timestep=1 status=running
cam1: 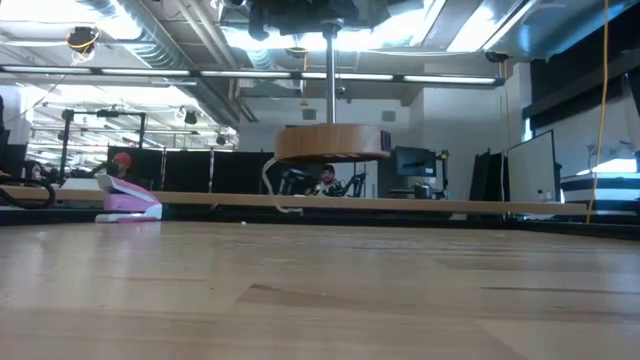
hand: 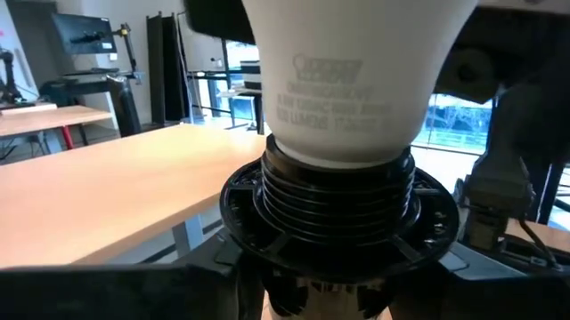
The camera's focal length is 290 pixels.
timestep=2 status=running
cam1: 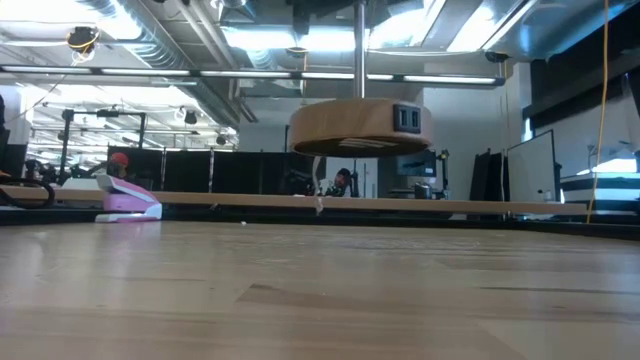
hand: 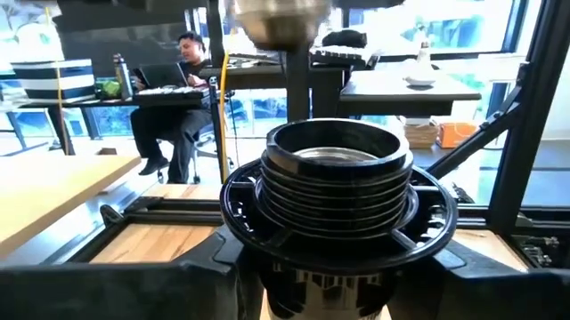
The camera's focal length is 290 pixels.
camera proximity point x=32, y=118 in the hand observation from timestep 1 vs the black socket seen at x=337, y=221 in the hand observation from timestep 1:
The black socket seen at x=337, y=221 in the hand observation from timestep 1.
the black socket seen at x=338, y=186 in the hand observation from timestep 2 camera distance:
6.5 centimetres.
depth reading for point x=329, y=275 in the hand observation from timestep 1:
6.3 centimetres.
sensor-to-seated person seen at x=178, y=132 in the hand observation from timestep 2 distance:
215.6 centimetres.
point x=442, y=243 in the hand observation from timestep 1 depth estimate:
6.6 centimetres.
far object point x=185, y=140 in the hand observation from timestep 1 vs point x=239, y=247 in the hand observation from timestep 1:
Point x=185, y=140 in the hand observation from timestep 1.
